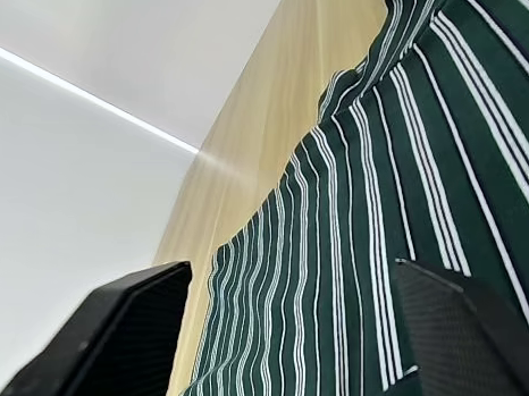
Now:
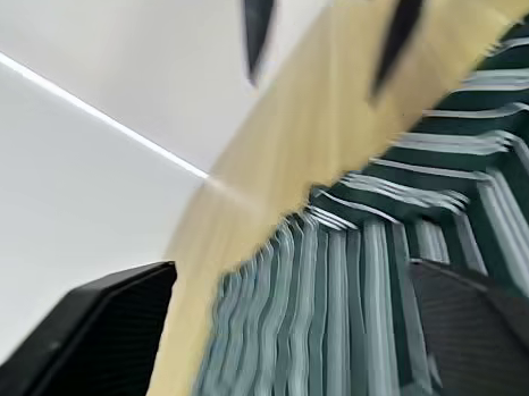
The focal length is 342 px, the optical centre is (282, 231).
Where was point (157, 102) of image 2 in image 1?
[142, 75]
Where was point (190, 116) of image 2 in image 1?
[178, 87]
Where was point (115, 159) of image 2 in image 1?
[104, 137]
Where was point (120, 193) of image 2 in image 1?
[113, 172]
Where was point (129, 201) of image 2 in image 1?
[123, 180]
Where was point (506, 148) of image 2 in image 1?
moved
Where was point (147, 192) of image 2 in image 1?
[140, 170]
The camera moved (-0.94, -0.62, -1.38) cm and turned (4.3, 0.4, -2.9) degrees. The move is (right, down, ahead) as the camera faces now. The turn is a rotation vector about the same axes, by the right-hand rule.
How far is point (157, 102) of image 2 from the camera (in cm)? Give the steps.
Same point in image 1: (142, 75)
Lens distortion: small
Without the rotation = (142, 75) rotated by (-4.3, -0.4, 2.9) degrees = (151, 98)
Shift in x = 151 - 157 = -6 px, too small to triangulate
Depth by eye ≈ 89.3 cm
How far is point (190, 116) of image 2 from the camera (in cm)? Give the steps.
Same point in image 1: (178, 87)
Lens distortion: small
Without the rotation = (178, 87) rotated by (-4.3, -0.4, 2.9) degrees = (185, 111)
Shift in x = 185 - 190 = -5 px, too small to triangulate
Depth by eye ≈ 91.1 cm
